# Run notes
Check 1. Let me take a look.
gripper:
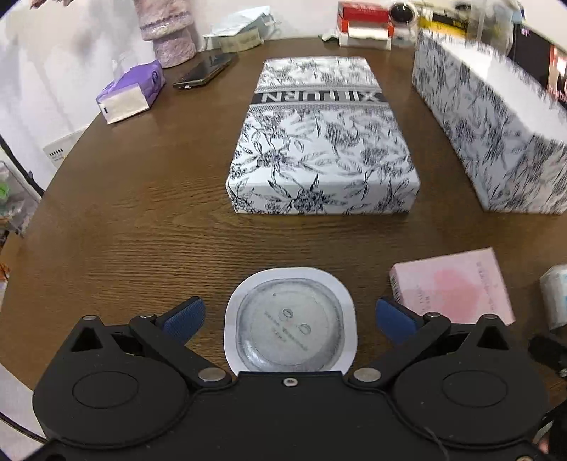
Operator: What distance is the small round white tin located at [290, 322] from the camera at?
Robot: 13.3 cm
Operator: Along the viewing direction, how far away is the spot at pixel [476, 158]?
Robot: 20.2 cm
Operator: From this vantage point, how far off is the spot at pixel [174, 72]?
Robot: 45.6 cm
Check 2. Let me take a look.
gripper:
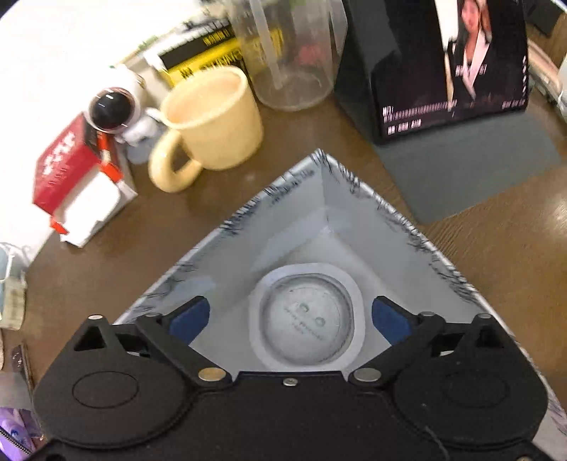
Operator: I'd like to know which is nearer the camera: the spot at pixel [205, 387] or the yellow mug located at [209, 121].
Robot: the spot at pixel [205, 387]
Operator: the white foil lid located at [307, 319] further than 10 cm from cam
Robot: yep
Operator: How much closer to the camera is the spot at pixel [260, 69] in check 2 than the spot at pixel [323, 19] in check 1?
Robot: 23.0 cm
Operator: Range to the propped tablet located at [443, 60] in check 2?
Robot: 18.5 cm
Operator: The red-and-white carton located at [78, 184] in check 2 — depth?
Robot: 22.4 cm
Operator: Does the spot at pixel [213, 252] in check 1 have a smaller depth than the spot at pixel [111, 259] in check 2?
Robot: yep
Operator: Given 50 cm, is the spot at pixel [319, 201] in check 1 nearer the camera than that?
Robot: yep
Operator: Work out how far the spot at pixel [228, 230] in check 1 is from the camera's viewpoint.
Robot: 22.1 cm
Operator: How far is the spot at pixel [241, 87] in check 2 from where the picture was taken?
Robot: 20.6 cm
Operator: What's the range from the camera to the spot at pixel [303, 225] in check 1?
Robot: 21.6 cm
